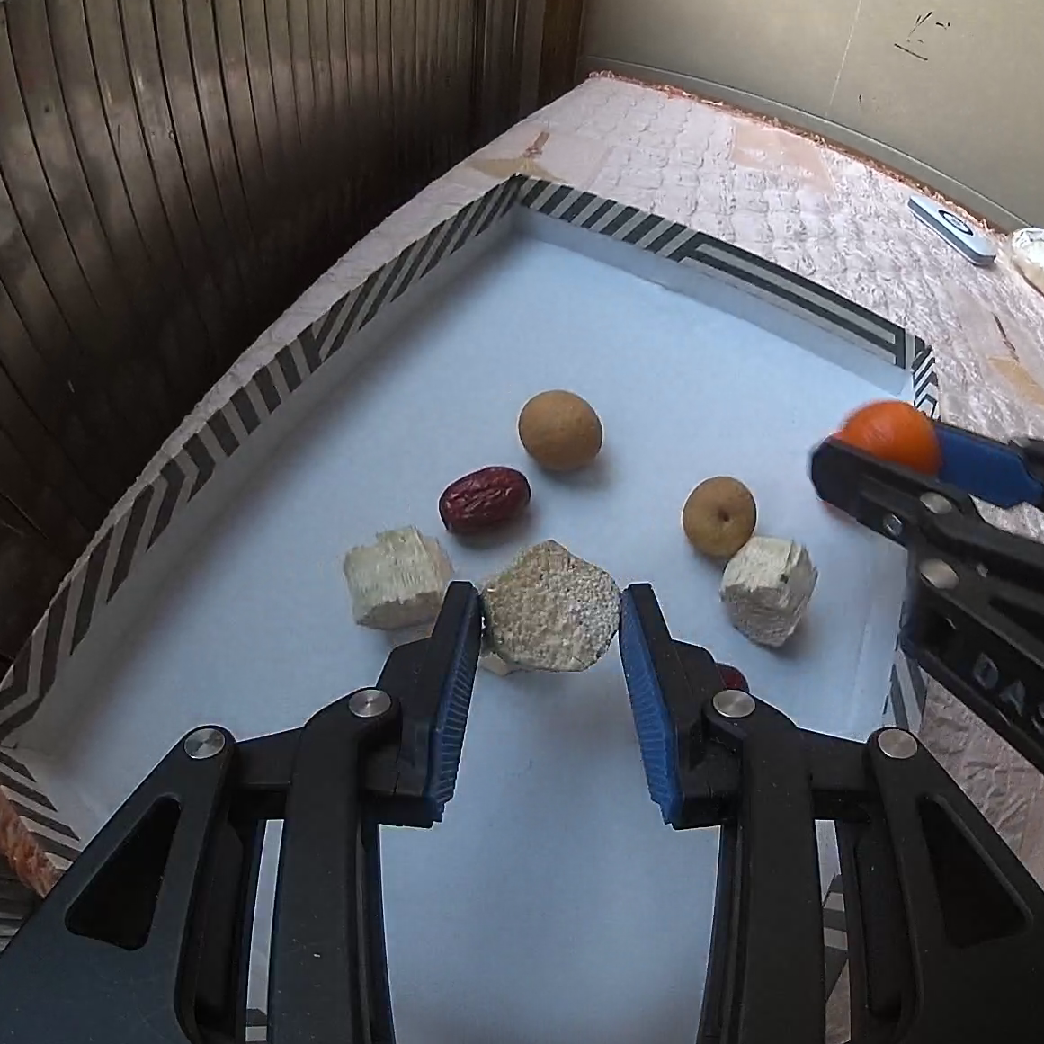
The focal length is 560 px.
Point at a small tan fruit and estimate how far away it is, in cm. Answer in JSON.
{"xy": [718, 515], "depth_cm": 16.4}
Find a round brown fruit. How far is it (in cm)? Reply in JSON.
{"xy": [559, 432], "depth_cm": 17.5}
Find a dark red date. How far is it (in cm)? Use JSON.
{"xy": [483, 496], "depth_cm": 16.6}
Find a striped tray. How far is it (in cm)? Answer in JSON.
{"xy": [243, 413], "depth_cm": 16.0}
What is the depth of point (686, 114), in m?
0.465
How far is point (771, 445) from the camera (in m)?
0.210
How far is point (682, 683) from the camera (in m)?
0.082
